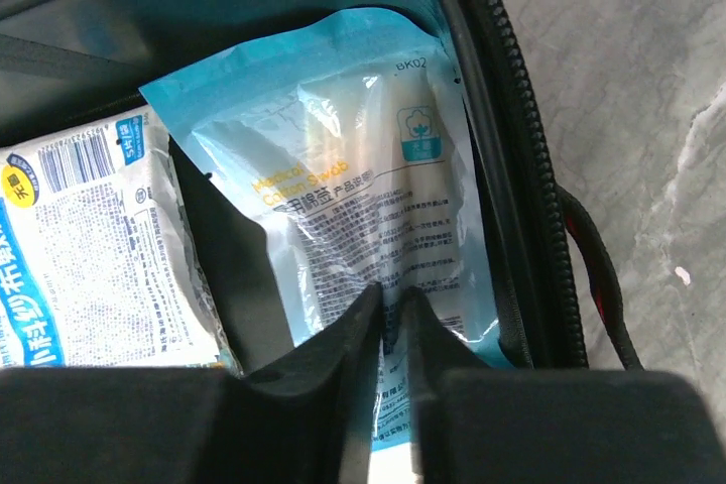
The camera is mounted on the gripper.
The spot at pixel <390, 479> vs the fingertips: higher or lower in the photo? lower
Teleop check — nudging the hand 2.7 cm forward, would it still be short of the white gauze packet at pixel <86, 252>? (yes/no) no
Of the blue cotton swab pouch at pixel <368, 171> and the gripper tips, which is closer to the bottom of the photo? the gripper tips
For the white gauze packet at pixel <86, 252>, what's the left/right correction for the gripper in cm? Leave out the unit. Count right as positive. -11
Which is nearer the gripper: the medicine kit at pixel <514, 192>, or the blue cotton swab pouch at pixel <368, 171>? blue cotton swab pouch
